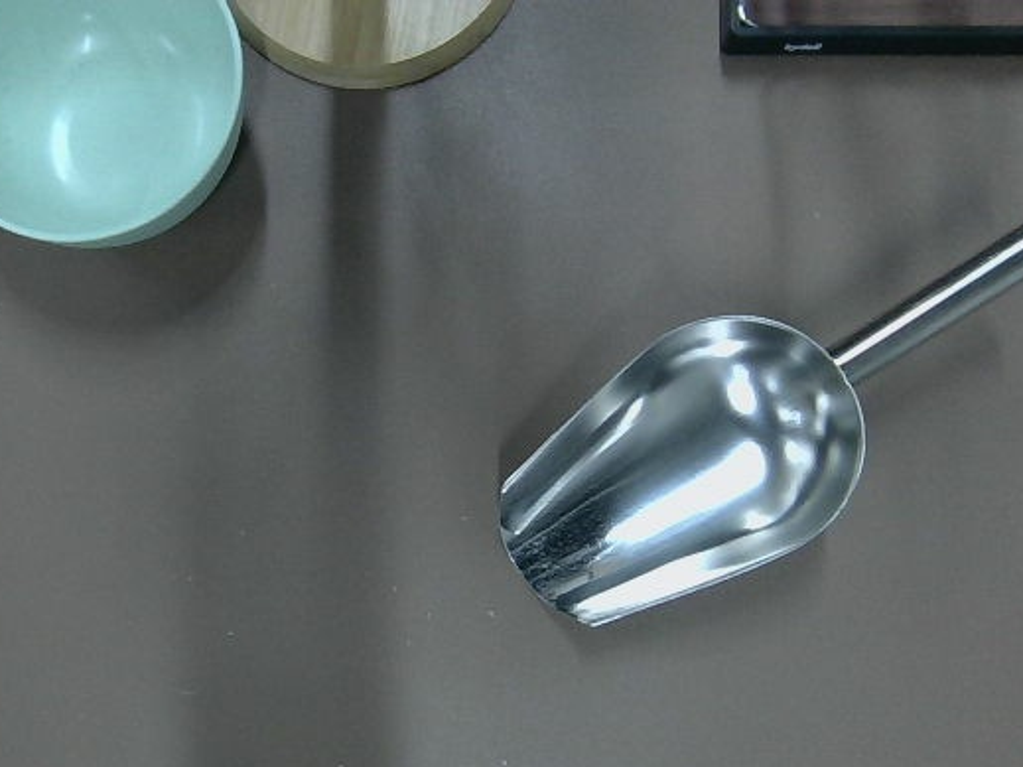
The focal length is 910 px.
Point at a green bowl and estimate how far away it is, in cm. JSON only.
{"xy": [81, 119], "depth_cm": 41.7}
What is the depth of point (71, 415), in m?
0.415
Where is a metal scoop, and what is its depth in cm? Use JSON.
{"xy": [716, 454], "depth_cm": 37.1}
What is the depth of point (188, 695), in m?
0.402
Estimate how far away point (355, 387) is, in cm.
40.9
